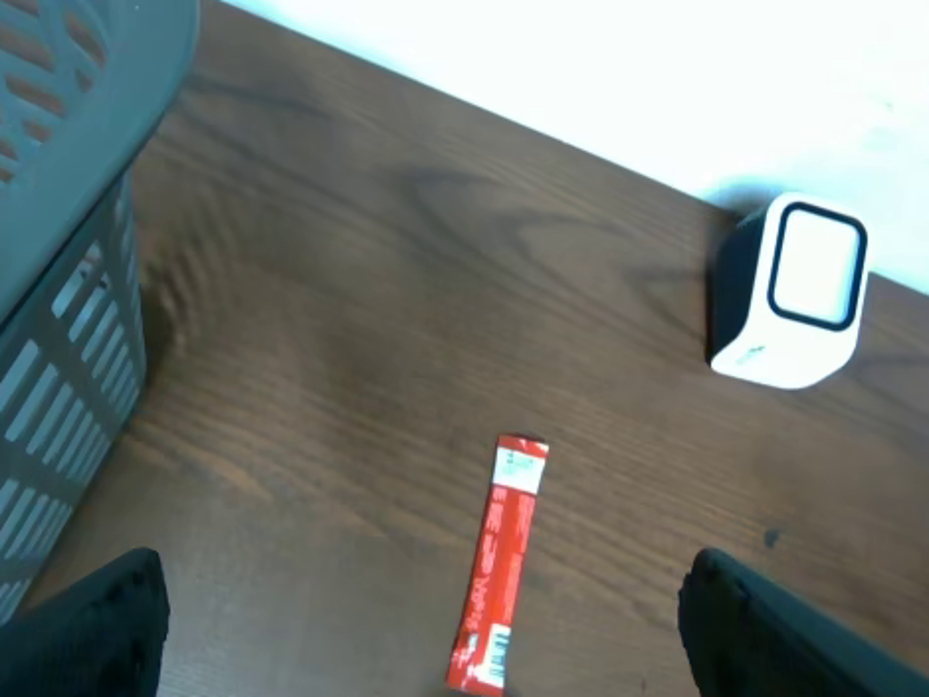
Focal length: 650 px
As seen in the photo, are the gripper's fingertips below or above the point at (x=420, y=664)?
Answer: In the photo, the gripper's fingertips are above the point at (x=420, y=664).
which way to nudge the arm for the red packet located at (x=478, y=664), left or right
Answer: Right for the red packet.
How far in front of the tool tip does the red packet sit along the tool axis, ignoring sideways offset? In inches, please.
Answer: Roughly 7.4 inches ahead of the tips.
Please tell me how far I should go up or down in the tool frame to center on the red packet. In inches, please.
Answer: I'd say 10.2 inches down.
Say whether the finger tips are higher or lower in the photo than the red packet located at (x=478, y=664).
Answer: The finger tips are higher in the photo.
